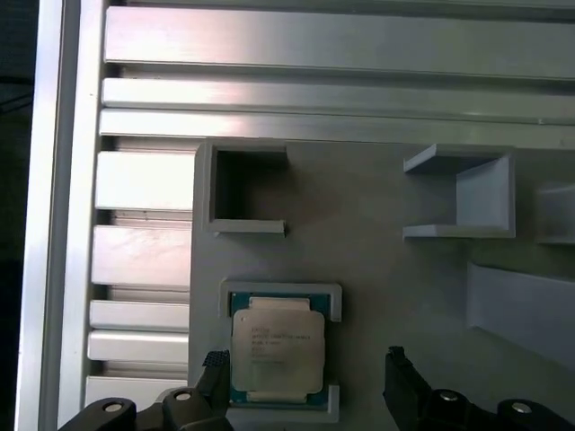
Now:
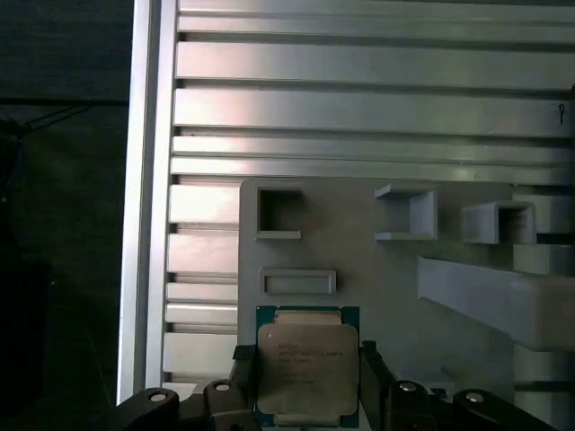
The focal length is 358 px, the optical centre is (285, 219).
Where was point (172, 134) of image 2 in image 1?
[103, 74]
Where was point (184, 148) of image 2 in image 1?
[120, 97]
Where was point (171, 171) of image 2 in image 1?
[100, 131]
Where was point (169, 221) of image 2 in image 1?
[96, 206]
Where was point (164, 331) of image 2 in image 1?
[86, 372]
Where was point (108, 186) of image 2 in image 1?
hidden
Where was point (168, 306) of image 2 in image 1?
[92, 336]
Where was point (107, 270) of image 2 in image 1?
hidden
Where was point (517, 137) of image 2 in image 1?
out of view
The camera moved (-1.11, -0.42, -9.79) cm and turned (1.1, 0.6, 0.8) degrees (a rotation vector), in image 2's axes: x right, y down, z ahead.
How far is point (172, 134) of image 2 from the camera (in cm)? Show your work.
Same point in image 1: (103, 74)
Lens distortion: small
With the camera's turn undone = (103, 74) rotated by (-1.1, -0.6, -0.8) degrees = (98, 84)
Parallax in x = 98 - 172 = -74 px
Pixels from centre = 98 - 285 = -187 px
Depth = (focal length * move right - pixels from centre * move ahead) / parallax = (358 * (-1.11) - (-187) * (-9.79)) / (-74) = (-397.38 - 1830.73) / (-74) = -2228.11 / (-74) = 30.1 cm
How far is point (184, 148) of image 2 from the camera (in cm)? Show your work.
Same point in image 1: (120, 97)
Lens distortion: small
With the camera's turn undone = (120, 97) rotated by (-1.1, -0.6, -0.8) degrees = (115, 106)
Parallax in x = 115 - 184 = -69 px
Pixels from centre = 115 - 285 = -170 px
Depth = (focal length * move right - pixels from centre * move ahead) / parallax = (358 * (-1.11) - (-170) * (-9.79)) / (-69) = (-397.38 - 1664.3) / (-69) = -2061.68 / (-69) = 29.9 cm
